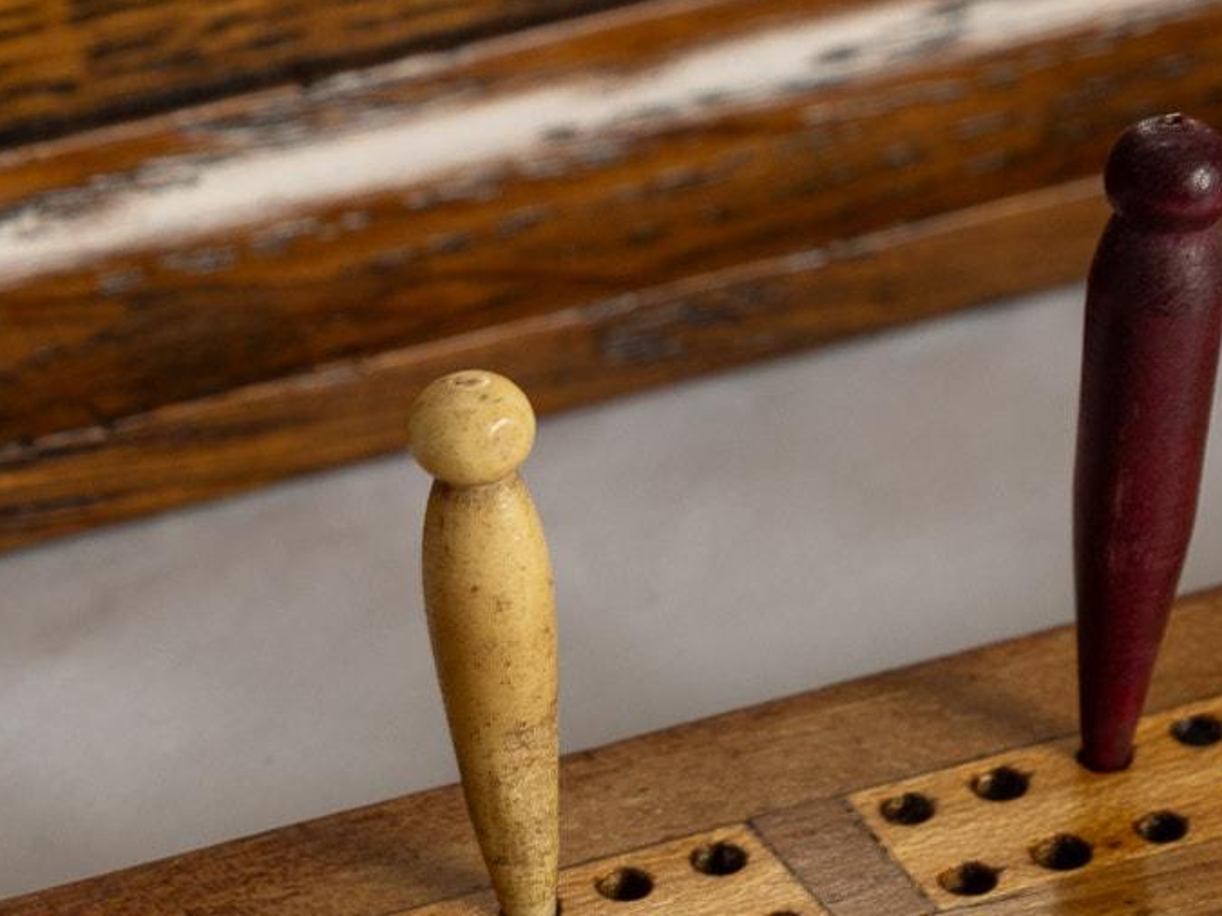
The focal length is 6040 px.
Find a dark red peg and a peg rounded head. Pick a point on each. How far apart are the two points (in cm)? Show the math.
Dark red peg: pixel (1145, 410), depth ≈ 33.3 cm
Peg rounded head: pixel (1172, 174), depth ≈ 32.3 cm
Difference in the image plane ≈ 1.2 cm
Depth difference = 33.3 - 32.3 = 1.0 cm
Distance = √(difference in the image plane² + depth difference²) = √(1.2² + 1.0²) = 1.6 cm
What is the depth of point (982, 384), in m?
0.414
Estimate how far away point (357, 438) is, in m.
0.405
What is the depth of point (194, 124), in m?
0.389
